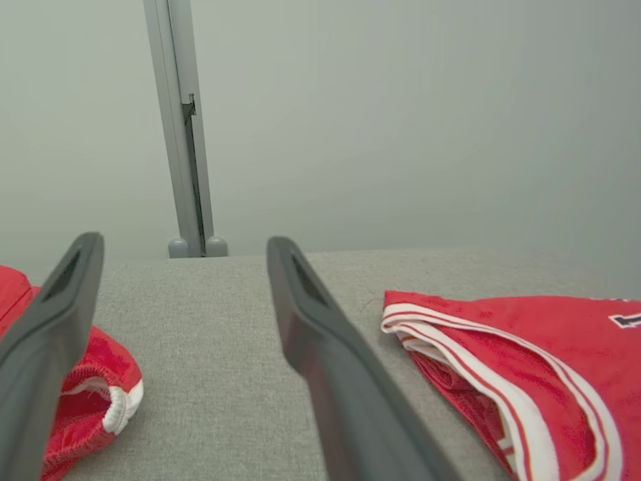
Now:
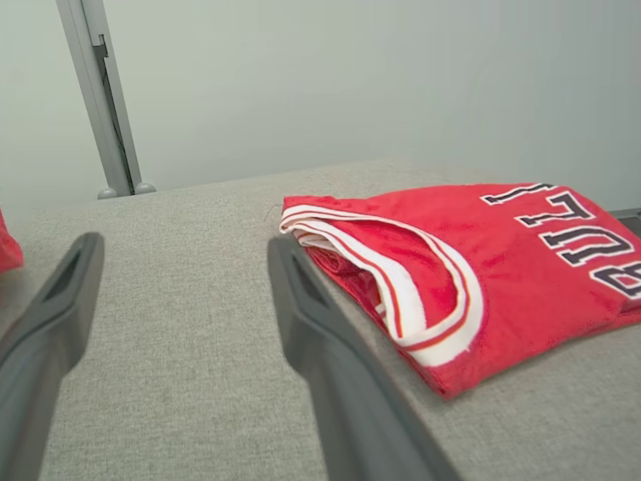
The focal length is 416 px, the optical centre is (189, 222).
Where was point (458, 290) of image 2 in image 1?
[595, 435]
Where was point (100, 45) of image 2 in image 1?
[189, 103]
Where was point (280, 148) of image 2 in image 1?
[360, 215]
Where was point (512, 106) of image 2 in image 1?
[620, 192]
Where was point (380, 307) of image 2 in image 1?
[503, 442]
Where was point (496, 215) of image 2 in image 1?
[630, 342]
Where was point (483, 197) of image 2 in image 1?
[613, 316]
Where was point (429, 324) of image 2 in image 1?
[565, 475]
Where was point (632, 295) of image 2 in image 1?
out of view
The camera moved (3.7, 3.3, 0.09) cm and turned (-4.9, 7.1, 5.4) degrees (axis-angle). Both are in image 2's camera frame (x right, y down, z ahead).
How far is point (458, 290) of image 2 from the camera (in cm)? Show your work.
Match in image 1: (595, 435)
Lens distortion: too large to triangulate
Depth ~ 22.7 cm
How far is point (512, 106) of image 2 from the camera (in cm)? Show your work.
Match in image 1: (620, 192)
Lens distortion: too large to triangulate
Depth ~ 68.0 cm
